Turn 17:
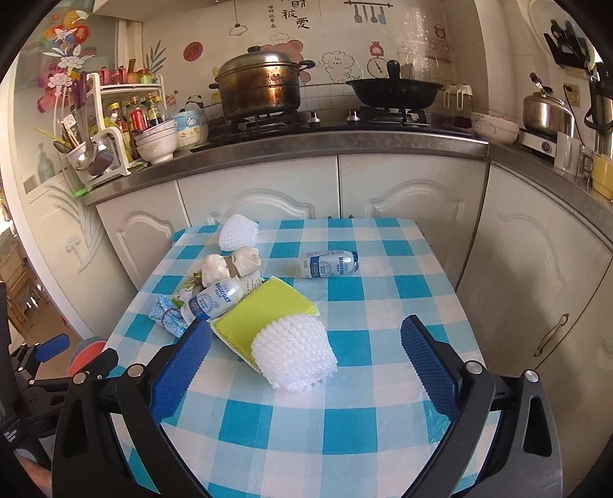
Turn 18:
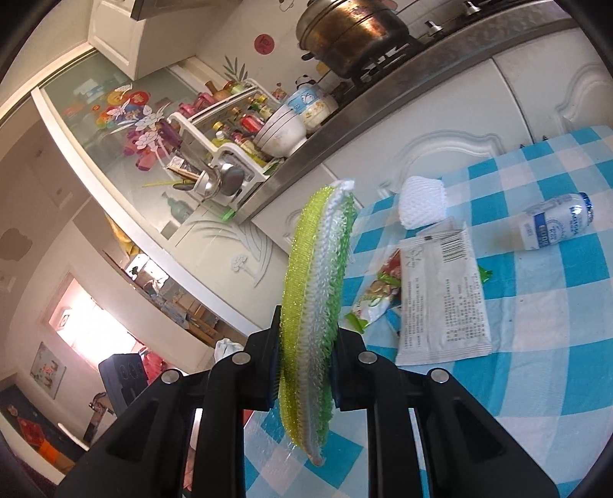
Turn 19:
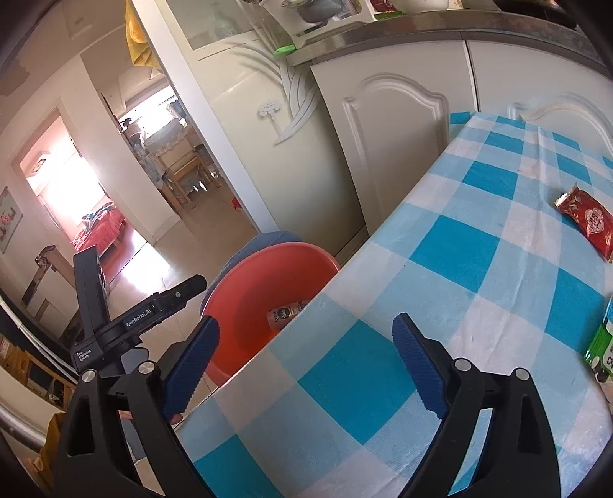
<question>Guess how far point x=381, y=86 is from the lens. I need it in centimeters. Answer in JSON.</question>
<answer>{"result_cm": 40.2}</answer>
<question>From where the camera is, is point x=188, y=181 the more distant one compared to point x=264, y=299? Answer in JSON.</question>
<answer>{"result": true}</answer>
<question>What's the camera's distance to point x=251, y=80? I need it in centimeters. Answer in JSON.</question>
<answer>{"result_cm": 48.8}</answer>
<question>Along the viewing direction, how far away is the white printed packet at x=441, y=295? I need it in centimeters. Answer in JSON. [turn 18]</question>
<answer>{"result_cm": 19.9}</answer>
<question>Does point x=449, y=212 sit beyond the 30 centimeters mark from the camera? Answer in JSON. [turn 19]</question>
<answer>{"result": false}</answer>
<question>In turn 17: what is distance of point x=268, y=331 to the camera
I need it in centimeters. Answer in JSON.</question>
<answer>{"result_cm": 22.9}</answer>
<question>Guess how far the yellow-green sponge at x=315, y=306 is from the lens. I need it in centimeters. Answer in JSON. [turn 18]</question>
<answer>{"result_cm": 8.0}</answer>
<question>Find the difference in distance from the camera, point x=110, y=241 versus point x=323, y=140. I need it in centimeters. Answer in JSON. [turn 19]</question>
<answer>{"result_cm": 202.3}</answer>
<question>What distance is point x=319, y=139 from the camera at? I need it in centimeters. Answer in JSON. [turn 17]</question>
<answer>{"result_cm": 44.8}</answer>
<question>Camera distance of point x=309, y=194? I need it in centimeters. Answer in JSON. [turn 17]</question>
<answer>{"result_cm": 54.9}</answer>
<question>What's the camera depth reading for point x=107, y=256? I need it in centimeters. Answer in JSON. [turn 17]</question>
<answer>{"result_cm": 69.4}</answer>
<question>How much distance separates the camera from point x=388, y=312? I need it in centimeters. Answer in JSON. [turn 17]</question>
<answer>{"result_cm": 32.4}</answer>
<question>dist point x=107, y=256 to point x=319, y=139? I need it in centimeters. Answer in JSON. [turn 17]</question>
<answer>{"result_cm": 90.1}</answer>
